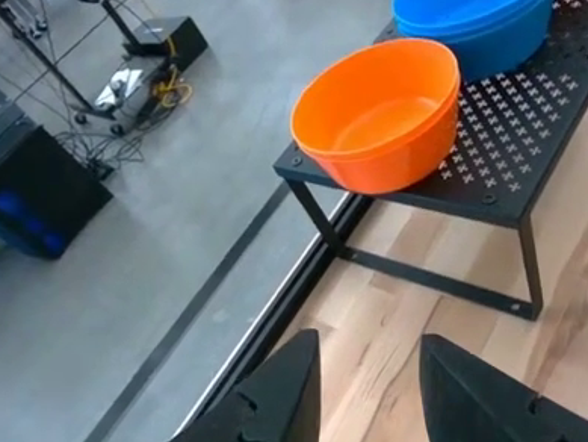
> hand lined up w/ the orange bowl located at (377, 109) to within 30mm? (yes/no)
No
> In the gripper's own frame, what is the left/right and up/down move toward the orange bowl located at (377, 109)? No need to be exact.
3cm right, 4cm up
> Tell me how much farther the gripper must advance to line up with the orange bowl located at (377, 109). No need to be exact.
About 31cm
